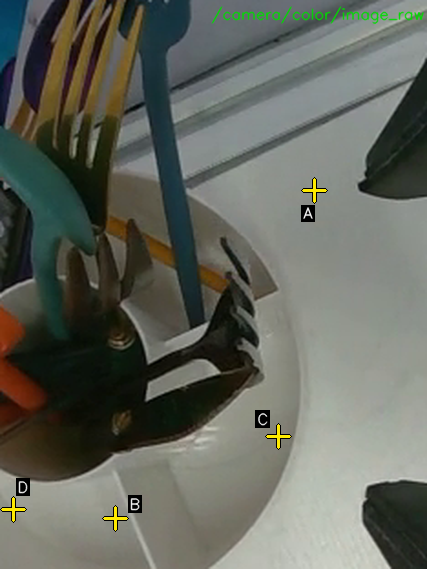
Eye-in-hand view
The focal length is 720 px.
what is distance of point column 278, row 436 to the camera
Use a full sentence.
Judging by eye, point column 278, row 436 is 31.5 cm from the camera.

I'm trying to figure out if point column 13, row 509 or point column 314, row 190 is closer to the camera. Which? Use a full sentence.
Between point column 13, row 509 and point column 314, row 190, the one more in the foreground is point column 13, row 509.

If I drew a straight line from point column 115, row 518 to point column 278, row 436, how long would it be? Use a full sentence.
Going straight from point column 115, row 518 to point column 278, row 436 covers 7.8 cm.

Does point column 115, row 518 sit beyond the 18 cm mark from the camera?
Yes.

